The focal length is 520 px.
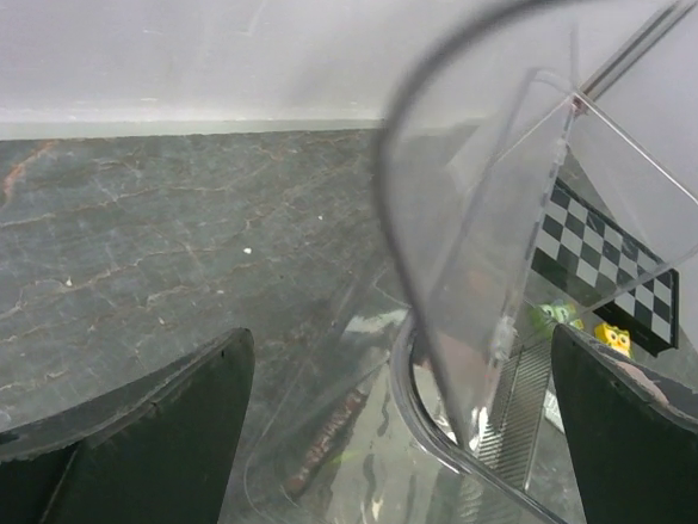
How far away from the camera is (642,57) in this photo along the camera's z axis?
0.80 metres

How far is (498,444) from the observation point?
1.756 ft

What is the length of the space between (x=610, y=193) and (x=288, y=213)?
0.61 m

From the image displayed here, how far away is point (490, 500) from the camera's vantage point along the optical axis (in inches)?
19.87

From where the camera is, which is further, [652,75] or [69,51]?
[652,75]

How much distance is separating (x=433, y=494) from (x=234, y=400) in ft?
1.36

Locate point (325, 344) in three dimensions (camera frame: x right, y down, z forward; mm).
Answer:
(-22, 82, 520)

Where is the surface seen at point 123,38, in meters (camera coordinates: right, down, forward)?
(-0.201, -0.201, 0.490)

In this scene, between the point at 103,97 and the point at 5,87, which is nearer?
the point at 5,87

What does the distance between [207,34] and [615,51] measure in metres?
0.66

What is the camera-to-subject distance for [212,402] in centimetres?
11.9

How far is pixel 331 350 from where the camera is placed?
520 mm

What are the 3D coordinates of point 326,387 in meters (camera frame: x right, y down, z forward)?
(-0.021, 0.120, 0.498)

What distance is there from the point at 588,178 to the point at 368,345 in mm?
573

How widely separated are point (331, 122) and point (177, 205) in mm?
242

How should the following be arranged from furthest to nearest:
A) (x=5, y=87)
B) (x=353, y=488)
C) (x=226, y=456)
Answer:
1. (x=5, y=87)
2. (x=353, y=488)
3. (x=226, y=456)

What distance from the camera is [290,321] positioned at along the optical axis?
0.52 metres

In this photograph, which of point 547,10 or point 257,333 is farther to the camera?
point 547,10

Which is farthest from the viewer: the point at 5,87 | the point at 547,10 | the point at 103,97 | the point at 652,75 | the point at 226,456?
the point at 652,75

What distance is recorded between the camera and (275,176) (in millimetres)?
599

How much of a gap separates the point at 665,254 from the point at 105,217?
813mm

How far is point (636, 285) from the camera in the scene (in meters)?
0.71

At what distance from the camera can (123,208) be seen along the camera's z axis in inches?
20.09
